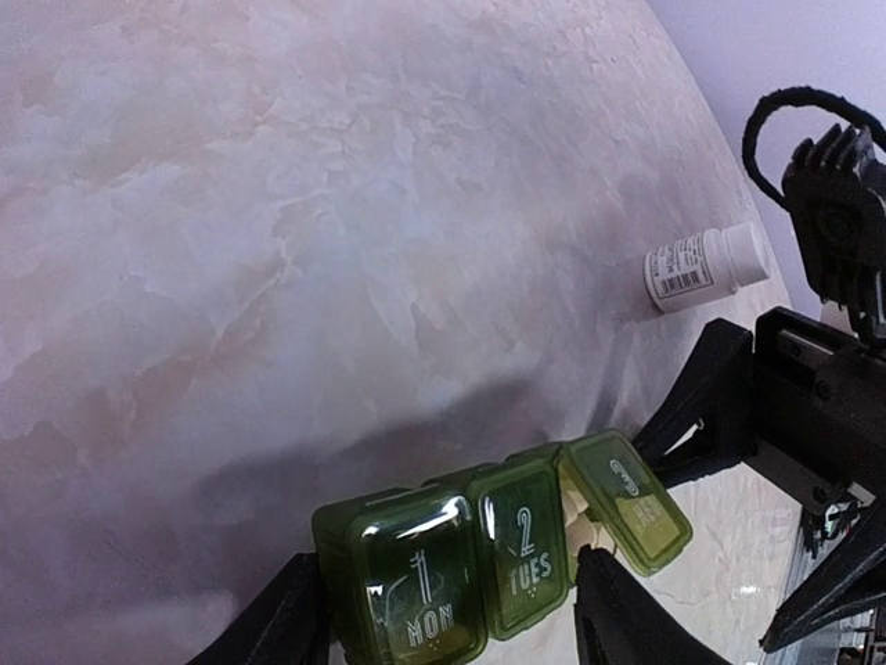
How far are the fingers' ends from the white bottle at (706, 266)? about 17.9 centimetres
Q: in the gripper frame, how should the end effector translate to align with the lid at (629, 499)? 4.5 centimetres right, then 0.0 centimetres up
Looking at this photo, what's the depth of the lid at (629, 499)? about 11.3 centimetres
